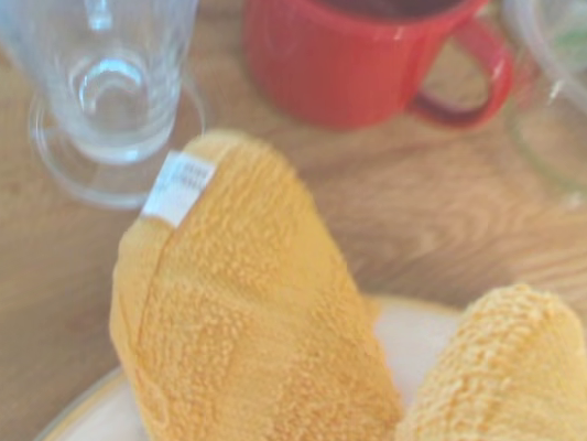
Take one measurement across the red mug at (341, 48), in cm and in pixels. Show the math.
Actual size ≈ 10.0 cm
Edges: (246, 48), (504, 48)
Size in pixels = 504 − 246 = 258 px
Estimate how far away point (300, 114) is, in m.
0.275
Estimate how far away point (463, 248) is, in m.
0.271
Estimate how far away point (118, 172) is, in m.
0.262
